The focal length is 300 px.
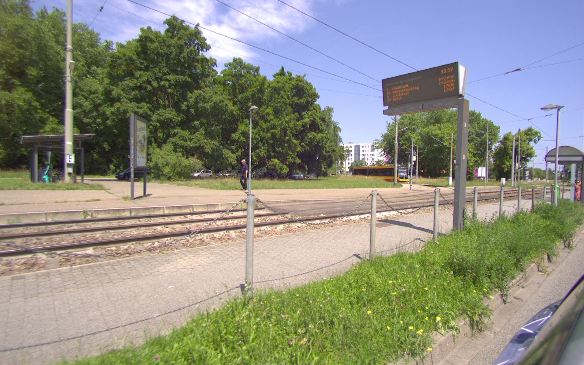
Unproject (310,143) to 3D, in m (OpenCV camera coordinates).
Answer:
(3.17, -4.98, 43.69)

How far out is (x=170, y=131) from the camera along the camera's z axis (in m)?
27.9

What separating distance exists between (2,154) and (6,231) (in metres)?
37.8

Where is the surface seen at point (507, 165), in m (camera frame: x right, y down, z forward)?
(50.52, -3.00, 69.40)

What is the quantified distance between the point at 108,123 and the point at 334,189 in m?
21.1

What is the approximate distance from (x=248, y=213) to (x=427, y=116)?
252 ft

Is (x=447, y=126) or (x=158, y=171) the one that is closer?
(x=158, y=171)

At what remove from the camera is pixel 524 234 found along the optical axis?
221 inches

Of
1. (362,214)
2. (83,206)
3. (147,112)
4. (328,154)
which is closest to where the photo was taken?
(83,206)

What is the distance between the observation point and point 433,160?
7224 centimetres

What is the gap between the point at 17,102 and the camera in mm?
32624

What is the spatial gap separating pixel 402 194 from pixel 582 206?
854cm

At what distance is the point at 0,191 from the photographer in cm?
1298

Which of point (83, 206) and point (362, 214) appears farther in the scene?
point (362, 214)

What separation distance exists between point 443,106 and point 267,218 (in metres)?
76.5

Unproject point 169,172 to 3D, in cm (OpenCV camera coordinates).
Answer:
(-992, -56, 2527)

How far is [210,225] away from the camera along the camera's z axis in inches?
317

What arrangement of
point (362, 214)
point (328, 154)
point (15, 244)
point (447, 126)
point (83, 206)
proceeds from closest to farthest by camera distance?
point (15, 244) → point (83, 206) → point (362, 214) → point (328, 154) → point (447, 126)

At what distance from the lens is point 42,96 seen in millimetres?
36551

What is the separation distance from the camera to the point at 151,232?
23.2 feet

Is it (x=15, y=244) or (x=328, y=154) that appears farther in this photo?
(x=328, y=154)

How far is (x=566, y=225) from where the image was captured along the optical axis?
708 cm

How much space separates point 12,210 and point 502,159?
278 ft
